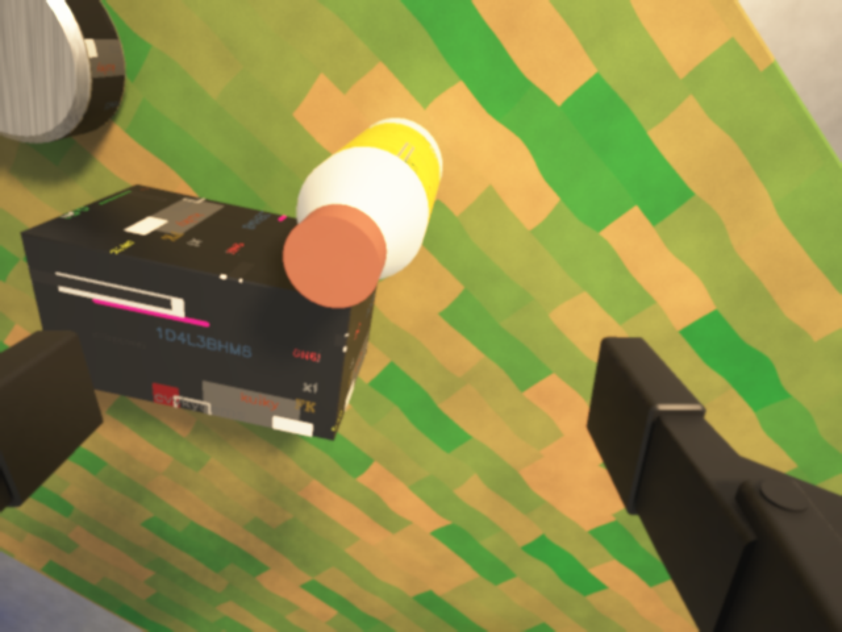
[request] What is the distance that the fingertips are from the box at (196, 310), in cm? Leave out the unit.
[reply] 15.0
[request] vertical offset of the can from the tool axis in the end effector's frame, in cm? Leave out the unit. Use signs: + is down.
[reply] -6.5
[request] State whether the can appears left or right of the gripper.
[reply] left
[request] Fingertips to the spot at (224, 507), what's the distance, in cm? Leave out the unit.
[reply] 38.3
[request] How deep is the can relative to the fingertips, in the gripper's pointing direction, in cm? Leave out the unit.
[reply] 16.7
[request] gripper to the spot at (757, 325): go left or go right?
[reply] right
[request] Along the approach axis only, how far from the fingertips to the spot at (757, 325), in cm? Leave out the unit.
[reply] 17.9
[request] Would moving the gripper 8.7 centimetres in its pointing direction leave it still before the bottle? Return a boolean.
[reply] False
